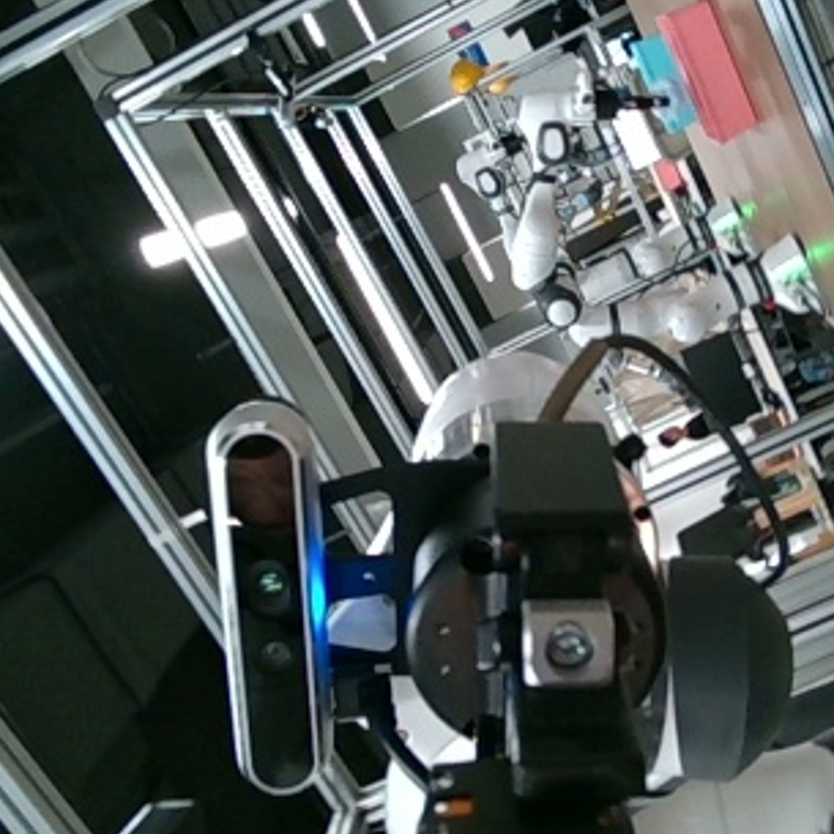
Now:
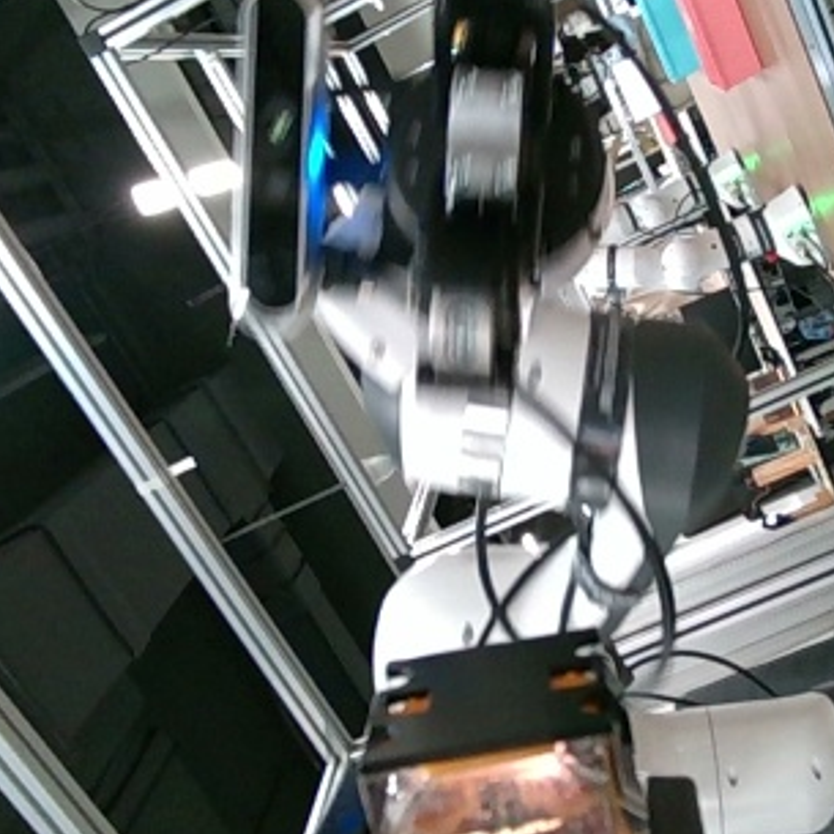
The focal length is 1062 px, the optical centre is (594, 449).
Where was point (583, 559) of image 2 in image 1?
moved
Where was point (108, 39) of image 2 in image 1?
[121, 103]
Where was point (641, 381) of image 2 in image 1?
moved
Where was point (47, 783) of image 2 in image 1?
out of view
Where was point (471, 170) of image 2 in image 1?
moved
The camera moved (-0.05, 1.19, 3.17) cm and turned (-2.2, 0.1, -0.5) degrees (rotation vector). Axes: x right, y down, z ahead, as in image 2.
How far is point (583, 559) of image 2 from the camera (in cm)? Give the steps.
Same point in image 1: it moved, so can't triangulate
Depth by eye ≈ 48.0 cm
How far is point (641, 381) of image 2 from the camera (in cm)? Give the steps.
Same point in image 1: it moved, so can't triangulate
Depth by eye ≈ 42.7 cm
